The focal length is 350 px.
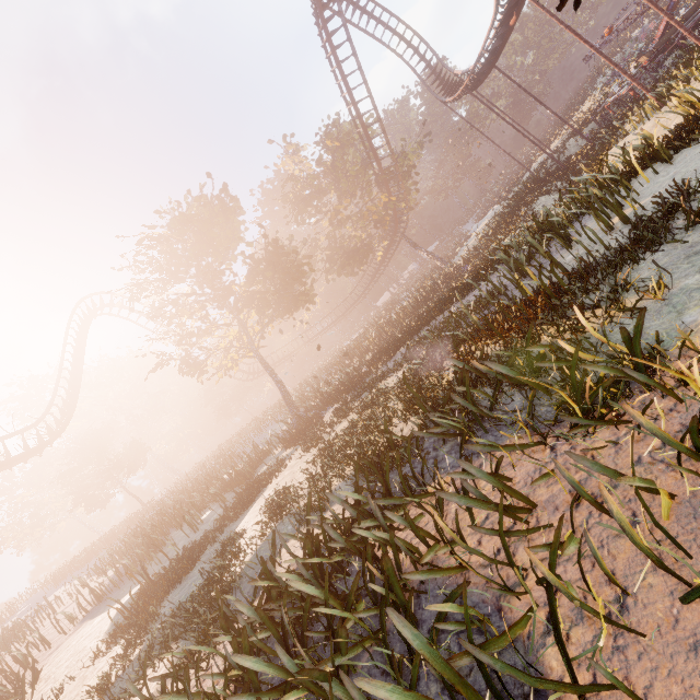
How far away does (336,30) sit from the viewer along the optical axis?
24422 mm

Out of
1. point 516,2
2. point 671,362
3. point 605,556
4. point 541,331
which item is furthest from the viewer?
point 516,2

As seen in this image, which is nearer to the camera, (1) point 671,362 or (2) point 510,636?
(2) point 510,636

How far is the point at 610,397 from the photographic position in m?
3.33

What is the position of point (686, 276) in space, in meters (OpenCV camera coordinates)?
(4.15, -0.91, 4.32)

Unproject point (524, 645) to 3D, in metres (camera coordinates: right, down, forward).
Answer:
(1.11, 1.88, 2.23)

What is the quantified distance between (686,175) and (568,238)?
2608mm

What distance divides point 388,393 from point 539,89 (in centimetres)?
7511

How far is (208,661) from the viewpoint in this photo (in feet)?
17.3

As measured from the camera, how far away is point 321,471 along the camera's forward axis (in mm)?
9992

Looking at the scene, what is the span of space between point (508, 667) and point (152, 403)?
5828 cm

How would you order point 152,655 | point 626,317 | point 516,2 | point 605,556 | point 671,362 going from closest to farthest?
1. point 605,556
2. point 671,362
3. point 626,317
4. point 152,655
5. point 516,2

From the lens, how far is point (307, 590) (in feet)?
11.7

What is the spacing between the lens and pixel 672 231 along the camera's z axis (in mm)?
5496

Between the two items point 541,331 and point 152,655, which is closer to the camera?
point 541,331

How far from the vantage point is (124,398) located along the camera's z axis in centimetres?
4919

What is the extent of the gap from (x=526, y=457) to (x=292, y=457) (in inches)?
483

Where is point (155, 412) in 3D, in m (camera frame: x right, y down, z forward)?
(-28.98, 9.39, 52.25)

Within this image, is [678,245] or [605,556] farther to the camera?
[678,245]

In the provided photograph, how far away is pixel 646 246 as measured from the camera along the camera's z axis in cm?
561

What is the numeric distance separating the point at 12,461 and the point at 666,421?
28727 mm

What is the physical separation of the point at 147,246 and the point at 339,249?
19.1 metres

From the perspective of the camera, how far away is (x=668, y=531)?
7.06 ft
